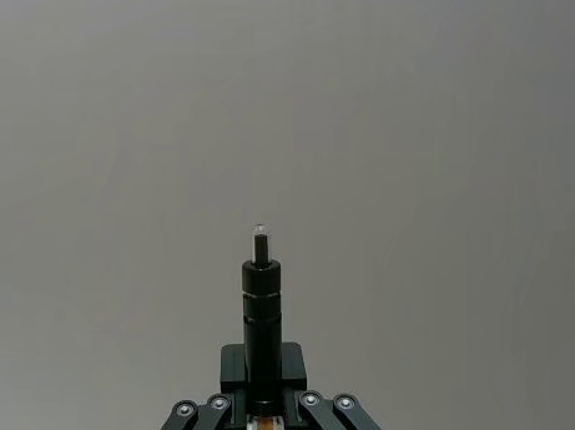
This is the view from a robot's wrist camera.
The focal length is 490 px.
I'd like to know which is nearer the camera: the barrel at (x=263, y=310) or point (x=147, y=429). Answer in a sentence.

Looking at the barrel at (x=263, y=310) and point (x=147, y=429), what sits nearer the lens is the barrel at (x=263, y=310).

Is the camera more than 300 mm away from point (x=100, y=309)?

Yes.

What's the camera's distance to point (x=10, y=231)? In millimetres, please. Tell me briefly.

Point (x=10, y=231) sits 392 mm from the camera.

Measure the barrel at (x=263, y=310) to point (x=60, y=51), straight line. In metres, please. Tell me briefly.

Straight-line distance, the barrel at (x=263, y=310) to point (x=60, y=51): 0.311 m.

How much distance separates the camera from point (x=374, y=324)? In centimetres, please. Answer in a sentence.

The estimated depth of point (x=374, y=324) from the camera is 33.2 cm.

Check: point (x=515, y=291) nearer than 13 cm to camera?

No.

